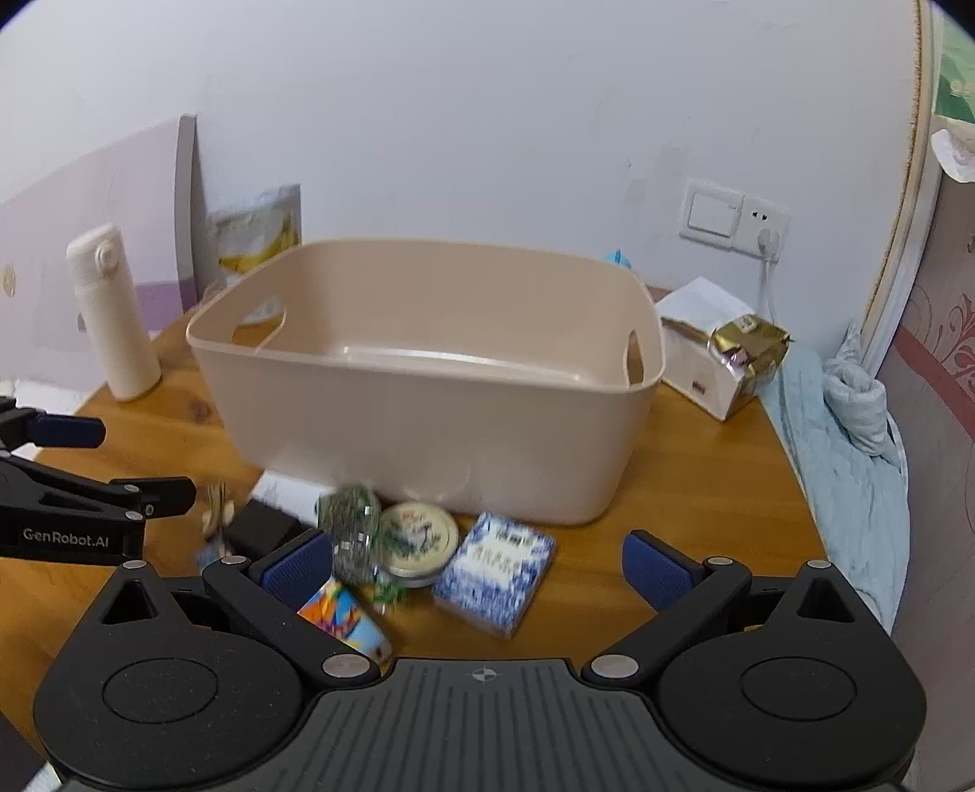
To guard the white flask at pixel [130, 336] against a sideways collision with the blue-and-white tissue pack at pixel [489, 584], on which side of the white flask at pixel [130, 336] should a bumper go, right or left? right
If you moved straight from the lens to each object at the same pace, which trip, to the blue-and-white tissue pack at pixel [489, 584] or the white flask at pixel [130, 336], would be quicker? the blue-and-white tissue pack
If the image were rotated 90 degrees clockwise, would the white flask at pixel [130, 336] be below or above the blue-and-white tissue pack at pixel [489, 584]? above
If a fog effect that thickens with distance were added to this image, which of the white flask at pixel [130, 336] or the blue-and-white tissue pack at pixel [489, 584] would stay more clearly visible? the blue-and-white tissue pack
Which would hide a smaller part of the camera image when carried close to the lens, the blue-and-white tissue pack at pixel [489, 584] or the beige plastic bin at pixel [462, 378]? the blue-and-white tissue pack
